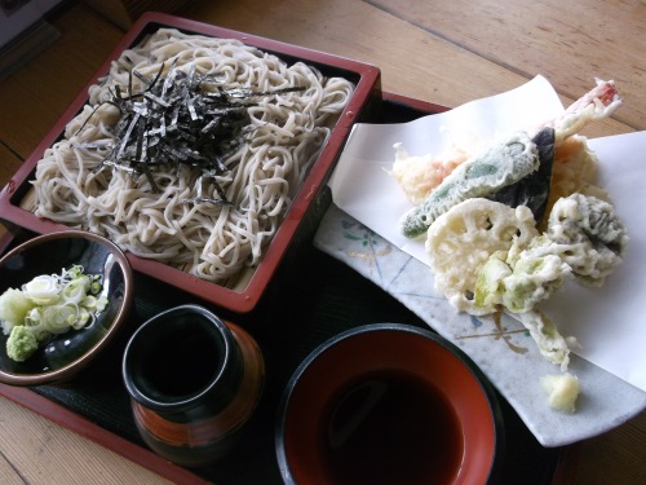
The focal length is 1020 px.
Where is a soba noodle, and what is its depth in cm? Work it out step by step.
Pixel: (168, 204)
Opposite edges: (39, 215), (352, 91)
Size in the image = sqrt((352 - 39)**2 + (215 - 91)**2) = 337 px
Real size ~ 21.5 cm
Depth = focal length * real size / size in the image = 1020 * 21.5 / 337 = 65.1 cm
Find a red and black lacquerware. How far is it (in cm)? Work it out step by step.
Pixel: (193, 383)
Opposite edges: (186, 305), (198, 466)
Size in the image = sqrt((198 - 186)**2 + (466 - 305)**2) = 161 px
Real size ~ 8.6 cm
Depth = focal length * real size / size in the image = 1020 * 8.6 / 161 = 54.5 cm
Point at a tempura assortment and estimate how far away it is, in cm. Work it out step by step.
Pixel: (518, 223)
Opposite edges: (513, 135), (554, 406)
Size in the image = sqrt((554 - 513)**2 + (406 - 135)**2) = 274 px
Real size ~ 15.6 cm
Depth = focal length * real size / size in the image = 1020 * 15.6 / 274 = 58.1 cm
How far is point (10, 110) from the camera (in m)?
0.751
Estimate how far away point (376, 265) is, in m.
0.606
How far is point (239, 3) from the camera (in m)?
0.791
